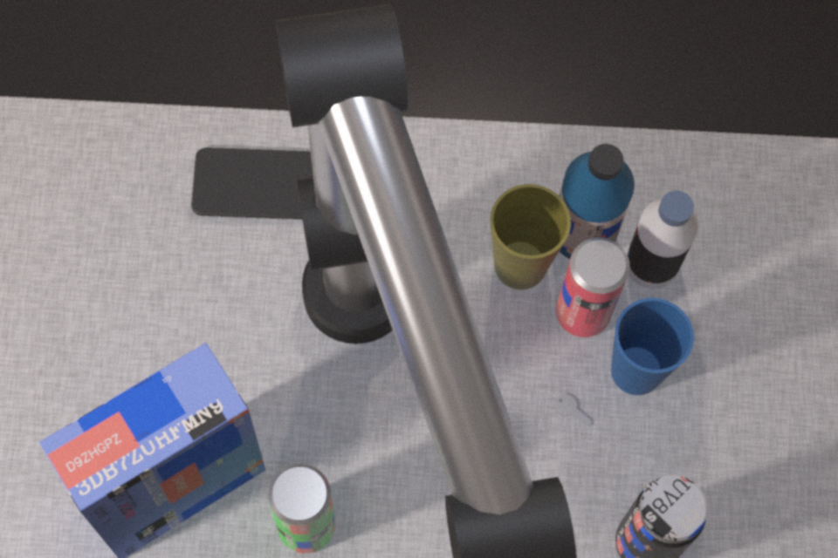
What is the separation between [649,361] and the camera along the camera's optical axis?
155.2 cm

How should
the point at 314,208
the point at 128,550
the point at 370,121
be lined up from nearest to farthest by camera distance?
the point at 370,121 → the point at 314,208 → the point at 128,550

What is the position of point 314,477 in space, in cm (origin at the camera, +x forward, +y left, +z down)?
(137.4, 8.8, 16.7)

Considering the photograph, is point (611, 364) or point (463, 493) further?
point (611, 364)

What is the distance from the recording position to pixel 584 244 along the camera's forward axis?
1452 mm

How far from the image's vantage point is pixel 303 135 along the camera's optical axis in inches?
64.19

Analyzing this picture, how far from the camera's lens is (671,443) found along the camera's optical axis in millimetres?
1529

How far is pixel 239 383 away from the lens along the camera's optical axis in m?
1.54

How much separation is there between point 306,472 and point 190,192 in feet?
1.19

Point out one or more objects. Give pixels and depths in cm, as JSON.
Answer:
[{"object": "box", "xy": [157, 452], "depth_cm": 129.8}, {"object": "bottle", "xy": [596, 195], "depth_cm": 146.2}]

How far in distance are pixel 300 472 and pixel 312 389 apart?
17.5 centimetres

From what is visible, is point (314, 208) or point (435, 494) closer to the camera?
point (314, 208)

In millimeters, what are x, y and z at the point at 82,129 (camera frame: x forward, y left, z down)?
(1628, 335, -149)

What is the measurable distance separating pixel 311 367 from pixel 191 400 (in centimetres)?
24.8

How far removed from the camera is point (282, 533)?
142.7 cm

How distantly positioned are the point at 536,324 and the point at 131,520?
431mm

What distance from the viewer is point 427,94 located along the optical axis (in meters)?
2.43

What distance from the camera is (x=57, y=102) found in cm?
163.7
